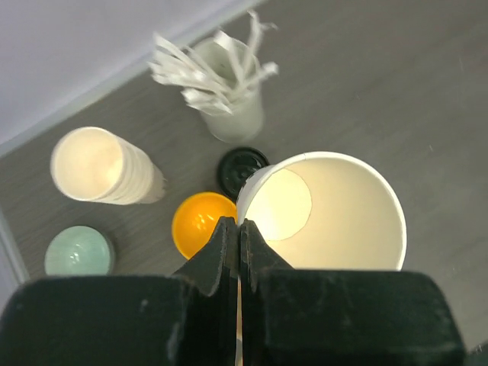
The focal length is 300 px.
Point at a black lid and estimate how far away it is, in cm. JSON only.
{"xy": [241, 162], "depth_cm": 46.0}
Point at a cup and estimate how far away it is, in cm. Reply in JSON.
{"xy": [97, 167], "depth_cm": 36.7}
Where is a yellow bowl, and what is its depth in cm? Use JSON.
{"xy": [197, 215], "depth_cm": 49.5}
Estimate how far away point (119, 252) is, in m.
0.528
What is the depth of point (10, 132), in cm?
58.6
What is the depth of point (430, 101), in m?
0.525
